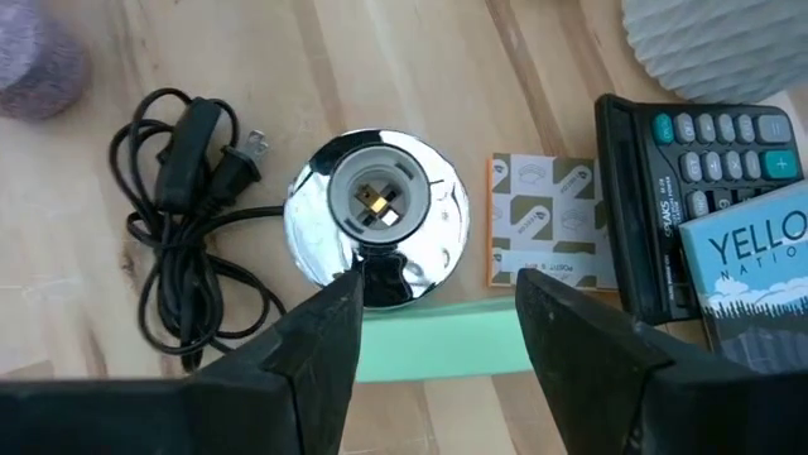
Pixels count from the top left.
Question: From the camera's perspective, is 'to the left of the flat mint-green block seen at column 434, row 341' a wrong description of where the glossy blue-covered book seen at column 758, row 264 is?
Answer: yes

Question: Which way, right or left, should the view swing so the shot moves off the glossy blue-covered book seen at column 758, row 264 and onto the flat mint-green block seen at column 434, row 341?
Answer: left

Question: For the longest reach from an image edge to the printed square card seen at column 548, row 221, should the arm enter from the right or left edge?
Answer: left

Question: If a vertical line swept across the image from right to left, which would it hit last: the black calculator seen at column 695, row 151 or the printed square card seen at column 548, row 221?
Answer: the printed square card

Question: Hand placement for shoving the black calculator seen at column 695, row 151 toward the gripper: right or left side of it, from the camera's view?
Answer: right

